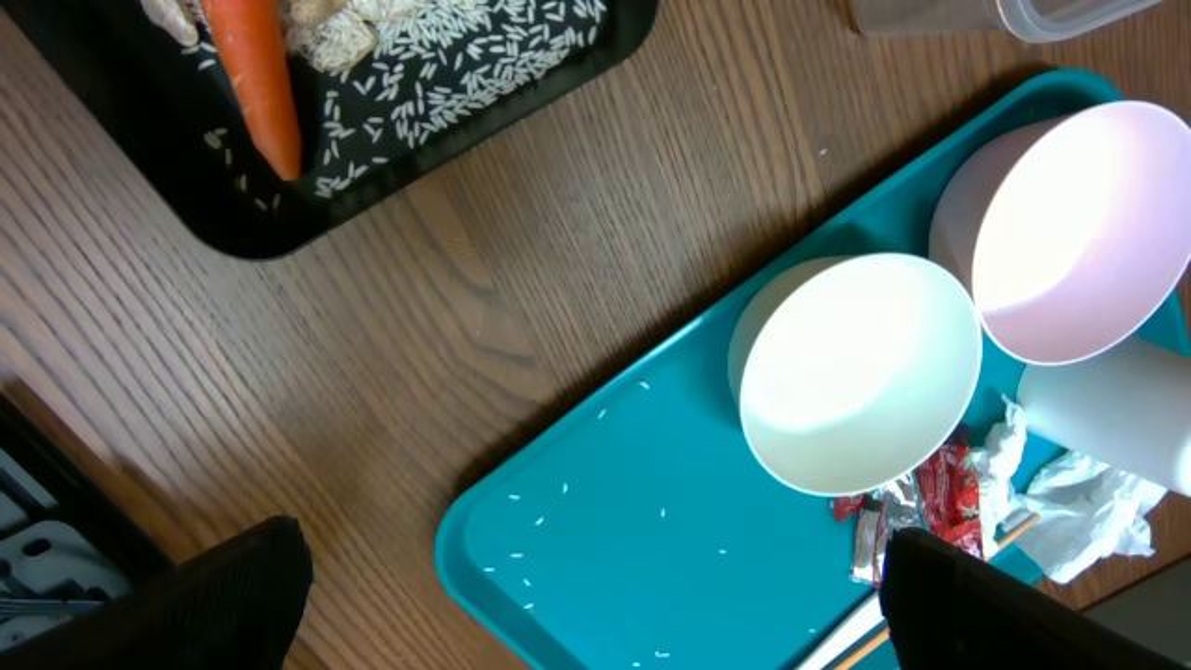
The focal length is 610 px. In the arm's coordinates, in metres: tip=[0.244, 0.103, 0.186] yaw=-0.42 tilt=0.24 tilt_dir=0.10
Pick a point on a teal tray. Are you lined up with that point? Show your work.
Teal tray: pixel (629, 531)
Going straight down, the gripper lands at: (507, 270)
Error right in the picture ≈ 0.061 m
Error up in the picture ≈ -0.148 m
Picture right, in the arm's axes = (cos(yaw), sin(yaw)) = (cos(-0.42), sin(-0.42)) = (0.913, -0.408)
Picture up, in the arm's axes = (-sin(yaw), cos(yaw)) = (0.408, 0.913)
Move = error right · picture right + error up · picture up = 0.061 · (0.913, -0.408) + (-0.148) · (0.408, 0.913) = (-0.005, -0.160) m
New position = tip + move = (0.244, 0.103) + (-0.005, -0.160) = (0.239, -0.057) m
Distance to move = √((-0.005)² + (-0.160)²) = 0.160 m
Lined up (within 0.02 m)? 0.160 ≥ 0.02, so no
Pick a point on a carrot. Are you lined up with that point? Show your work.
Carrot: pixel (267, 121)
Going straight down, the gripper lands at: (507, 270)
Error right in the picture ≈ -0.086 m
Error up in the picture ≈ 0.062 m
Picture right, in the arm's axes = (cos(yaw), sin(yaw)) = (cos(-0.42), sin(-0.42)) = (0.913, -0.408)
Picture up, in the arm's axes = (-sin(yaw), cos(yaw)) = (0.408, 0.913)
Move = error right · picture right + error up · picture up = -0.086 · (0.913, -0.408) + 0.062 · (0.408, 0.913) = (-0.053, 0.092) m
New position = tip + move = (0.244, 0.103) + (-0.053, 0.092) = (0.191, 0.195) m
Distance to move = √((-0.053)² + 0.092²) = 0.106 m
Lined up (within 0.02 m)? 0.106 ≥ 0.02, so no
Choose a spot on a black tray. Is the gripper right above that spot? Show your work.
Black tray: pixel (159, 103)
Going straight down, the gripper lands at: (507, 270)
Error right in the picture ≈ -0.127 m
Error up in the picture ≈ 0.069 m
Picture right, in the arm's axes = (cos(yaw), sin(yaw)) = (cos(-0.42), sin(-0.42)) = (0.913, -0.408)
Picture up, in the arm's axes = (-sin(yaw), cos(yaw)) = (0.408, 0.913)
Move = error right · picture right + error up · picture up = -0.127 · (0.913, -0.408) + 0.069 · (0.408, 0.913) = (-0.088, 0.115) m
New position = tip + move = (0.244, 0.103) + (-0.088, 0.115) = (0.156, 0.218) m
Distance to move = √((-0.088)² + 0.115²) = 0.145 m
Lined up (within 0.02 m)? 0.145 ≥ 0.02, so no
